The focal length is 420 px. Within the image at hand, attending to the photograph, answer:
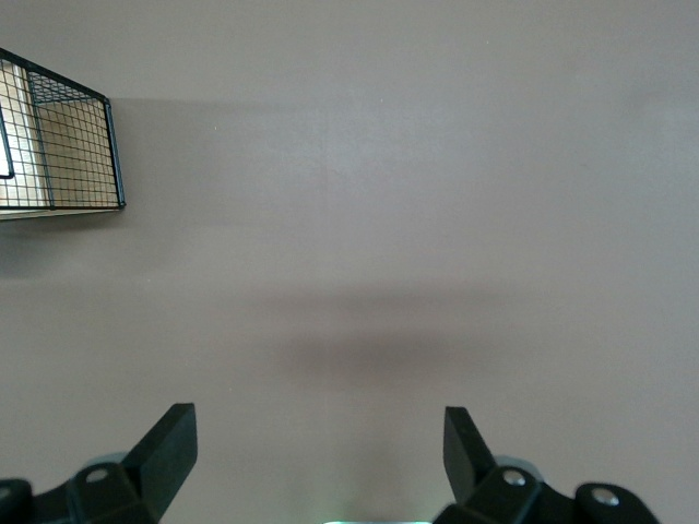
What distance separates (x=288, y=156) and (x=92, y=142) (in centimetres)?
27.3

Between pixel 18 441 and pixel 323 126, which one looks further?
pixel 18 441

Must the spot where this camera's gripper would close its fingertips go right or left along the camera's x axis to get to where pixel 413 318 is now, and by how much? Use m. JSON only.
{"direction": "right", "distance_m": 0.102}

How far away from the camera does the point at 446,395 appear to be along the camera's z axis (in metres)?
0.649

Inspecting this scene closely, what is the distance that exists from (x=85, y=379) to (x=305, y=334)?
1.158ft

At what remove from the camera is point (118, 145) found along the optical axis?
60.1 centimetres

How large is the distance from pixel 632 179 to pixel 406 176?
324mm

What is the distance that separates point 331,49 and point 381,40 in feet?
0.230

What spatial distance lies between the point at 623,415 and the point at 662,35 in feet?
1.814

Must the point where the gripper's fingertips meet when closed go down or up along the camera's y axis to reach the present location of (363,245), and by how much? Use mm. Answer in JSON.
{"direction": "up", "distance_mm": 87}

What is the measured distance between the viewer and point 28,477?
67.7cm

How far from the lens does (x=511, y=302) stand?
62.8cm

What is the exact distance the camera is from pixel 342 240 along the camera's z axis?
0.616 m

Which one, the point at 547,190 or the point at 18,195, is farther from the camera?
the point at 547,190

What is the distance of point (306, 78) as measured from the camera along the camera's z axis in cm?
58.5

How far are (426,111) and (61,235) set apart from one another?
1.845 feet

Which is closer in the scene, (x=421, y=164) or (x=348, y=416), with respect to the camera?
(x=421, y=164)

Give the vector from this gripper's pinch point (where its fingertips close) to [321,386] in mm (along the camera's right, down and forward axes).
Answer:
(-36, 130, 486)

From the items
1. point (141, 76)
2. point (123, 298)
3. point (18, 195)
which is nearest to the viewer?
point (18, 195)

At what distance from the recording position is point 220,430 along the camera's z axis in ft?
2.174

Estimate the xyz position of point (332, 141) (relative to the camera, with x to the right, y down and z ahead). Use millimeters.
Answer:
(-28, -173, 597)

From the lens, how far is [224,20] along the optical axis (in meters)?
0.575

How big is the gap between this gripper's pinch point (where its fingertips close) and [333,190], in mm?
473

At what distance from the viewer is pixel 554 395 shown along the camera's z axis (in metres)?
0.647

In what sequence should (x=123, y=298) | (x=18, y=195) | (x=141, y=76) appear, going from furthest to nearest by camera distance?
(x=123, y=298), (x=141, y=76), (x=18, y=195)

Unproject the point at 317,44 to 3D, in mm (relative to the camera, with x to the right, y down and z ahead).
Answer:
(-48, -302, 578)

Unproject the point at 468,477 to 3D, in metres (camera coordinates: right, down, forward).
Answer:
(0.033, 0.060, 0.118)
